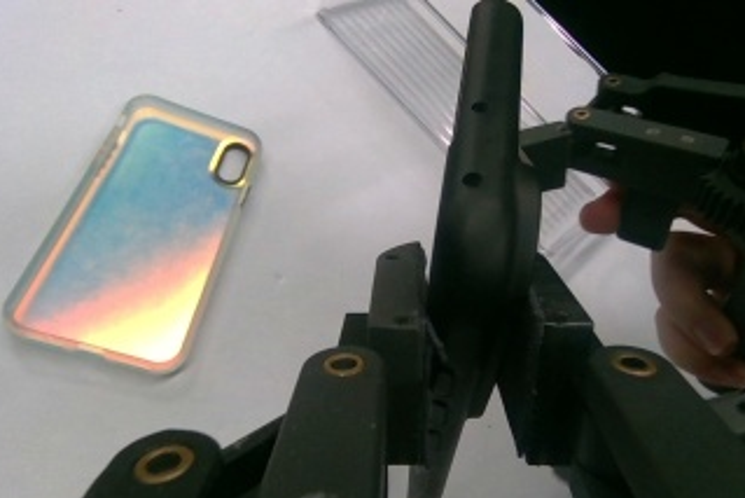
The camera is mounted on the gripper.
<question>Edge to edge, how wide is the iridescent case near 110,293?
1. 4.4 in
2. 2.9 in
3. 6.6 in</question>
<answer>2</answer>
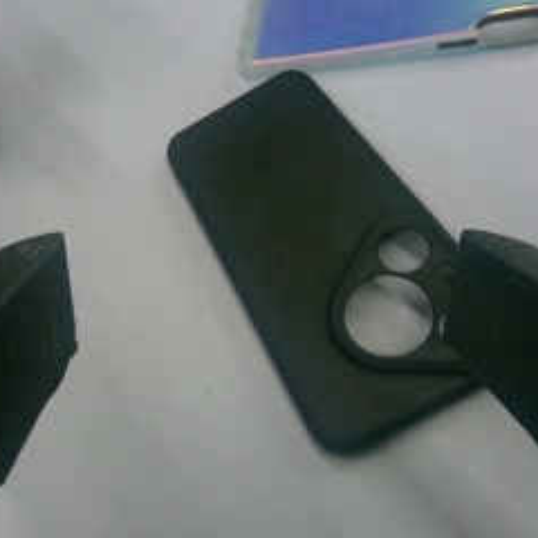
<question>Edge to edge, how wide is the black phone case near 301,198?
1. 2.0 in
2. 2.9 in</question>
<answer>2</answer>
